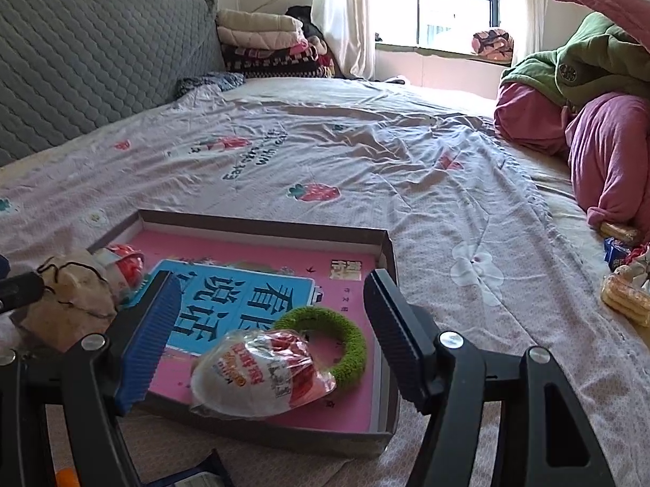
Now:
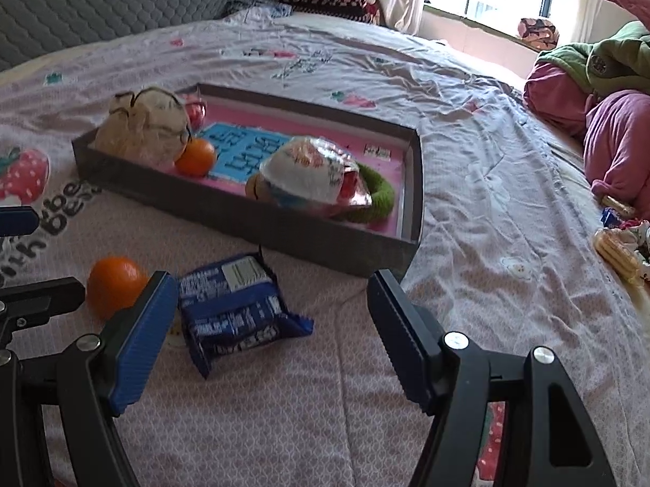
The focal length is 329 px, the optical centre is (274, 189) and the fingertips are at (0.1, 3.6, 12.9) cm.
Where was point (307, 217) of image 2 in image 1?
[260, 422]
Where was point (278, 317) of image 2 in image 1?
out of view
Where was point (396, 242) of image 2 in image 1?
[367, 436]
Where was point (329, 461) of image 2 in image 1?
out of view
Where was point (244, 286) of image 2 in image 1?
out of view
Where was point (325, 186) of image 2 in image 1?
[270, 398]
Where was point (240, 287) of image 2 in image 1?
out of view
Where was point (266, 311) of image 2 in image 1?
out of view
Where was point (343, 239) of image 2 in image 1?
[306, 438]
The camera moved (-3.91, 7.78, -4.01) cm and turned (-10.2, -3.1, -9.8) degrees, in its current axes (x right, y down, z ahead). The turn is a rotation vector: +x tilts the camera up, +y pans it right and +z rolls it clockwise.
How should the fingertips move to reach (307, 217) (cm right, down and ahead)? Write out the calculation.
Match in image 1: (260, 422)
Lens distortion: too large to triangulate
Estimated depth ≈ 20.1 cm
Right of the camera = (x - centre x) × depth / focal length = (307 - 274) × 20.1 / 329 = 2.0 cm
Down from the camera = (y - centre y) × depth / focal length = (217 - 189) × 20.1 / 329 = 1.7 cm
From the fingertips = (right, down, depth) - fingertips = (2.0, 1.7, 20.1) - (0.1, 3.6, 12.9) = (1.9, -1.9, 7.2) cm
Between the fingers? no
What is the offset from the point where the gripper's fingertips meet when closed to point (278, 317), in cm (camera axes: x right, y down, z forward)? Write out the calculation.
Match in image 1: out of view, so can't triangulate
Estimated depth ≈ 15.5 cm
Right of the camera ≈ 0.2 cm
Down from the camera ≈ 6.4 cm
From the fingertips = (right, down, depth) - fingertips = (0.2, 6.4, 15.5) - (0.1, 3.6, 12.9) = (0.1, 2.8, 2.6) cm
Between the fingers? no
